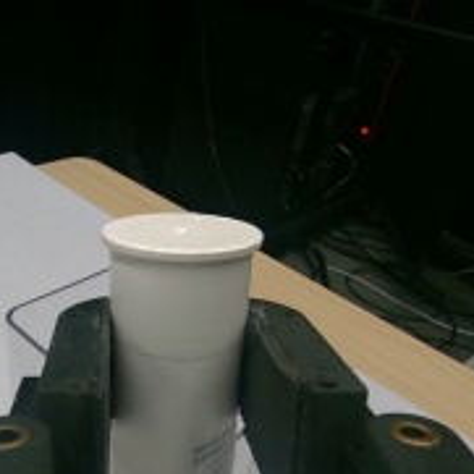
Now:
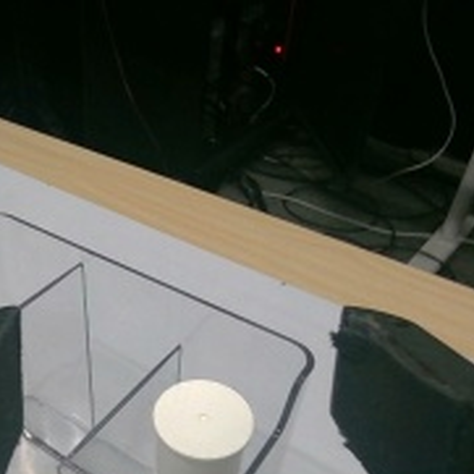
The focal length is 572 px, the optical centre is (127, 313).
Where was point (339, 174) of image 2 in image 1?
[407, 261]
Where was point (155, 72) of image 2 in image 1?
[242, 135]
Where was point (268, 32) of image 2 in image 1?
[357, 114]
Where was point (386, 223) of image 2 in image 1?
[448, 318]
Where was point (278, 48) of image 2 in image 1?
[365, 130]
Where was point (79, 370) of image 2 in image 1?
hidden
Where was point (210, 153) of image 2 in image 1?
[282, 219]
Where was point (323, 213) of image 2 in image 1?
[385, 297]
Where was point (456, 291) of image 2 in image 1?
out of view
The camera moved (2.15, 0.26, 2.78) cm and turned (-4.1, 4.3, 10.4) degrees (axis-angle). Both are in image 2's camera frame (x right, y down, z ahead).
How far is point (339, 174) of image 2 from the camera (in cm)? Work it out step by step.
Match in image 1: (407, 261)
Lens distortion: small
Corrected for the turn = (407, 261) rotated by (4.1, -4.3, -10.4) degrees = (342, 177)
Shift in x = 342 - 339 = 3 px, too small to triangulate
Estimated depth ≈ 171.3 cm
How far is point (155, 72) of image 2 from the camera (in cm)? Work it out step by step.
Match in image 1: (242, 135)
Lens distortion: small
Corrected for the turn = (242, 135) rotated by (4.1, -4.3, -10.4) degrees = (162, 77)
Shift in x = 162 - 155 = 7 px, too small to triangulate
Estimated depth ≈ 140.9 cm
